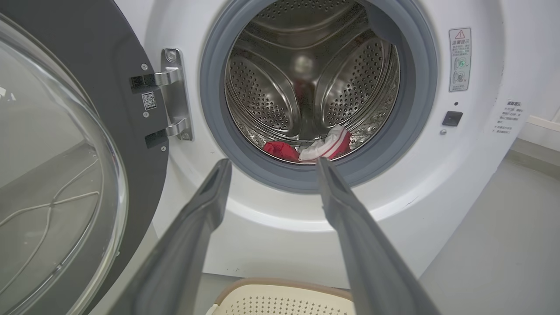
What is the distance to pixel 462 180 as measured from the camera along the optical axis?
1.125 feet

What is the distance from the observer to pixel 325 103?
70.7cm

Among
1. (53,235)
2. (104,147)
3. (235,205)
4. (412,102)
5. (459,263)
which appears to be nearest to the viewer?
(104,147)

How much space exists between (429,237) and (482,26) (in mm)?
368

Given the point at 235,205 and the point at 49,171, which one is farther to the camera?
the point at 235,205

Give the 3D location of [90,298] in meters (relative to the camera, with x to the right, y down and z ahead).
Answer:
(-0.172, 0.134, 0.187)

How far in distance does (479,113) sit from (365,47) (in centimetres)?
42.1

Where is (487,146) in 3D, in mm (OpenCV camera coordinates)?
(313, -7, 310)

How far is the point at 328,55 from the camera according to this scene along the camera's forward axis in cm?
63.8

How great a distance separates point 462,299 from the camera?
0.541 metres

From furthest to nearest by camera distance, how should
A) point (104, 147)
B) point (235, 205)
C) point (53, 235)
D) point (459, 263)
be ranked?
1. point (459, 263)
2. point (235, 205)
3. point (53, 235)
4. point (104, 147)

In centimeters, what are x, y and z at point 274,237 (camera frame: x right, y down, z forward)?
(-0.7, 18.1, 45.2)

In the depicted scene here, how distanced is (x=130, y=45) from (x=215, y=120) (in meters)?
0.148

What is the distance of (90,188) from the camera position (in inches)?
9.45

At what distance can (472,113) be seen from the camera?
11.92 inches

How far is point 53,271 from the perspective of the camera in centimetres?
22.5

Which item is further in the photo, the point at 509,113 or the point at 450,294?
the point at 450,294

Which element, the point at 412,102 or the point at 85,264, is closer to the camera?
the point at 85,264

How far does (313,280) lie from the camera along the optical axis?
0.527 m

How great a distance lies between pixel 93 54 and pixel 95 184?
139 millimetres

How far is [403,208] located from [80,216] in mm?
477

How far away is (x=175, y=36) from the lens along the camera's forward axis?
29.2cm

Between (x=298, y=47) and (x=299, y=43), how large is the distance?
0.039 ft
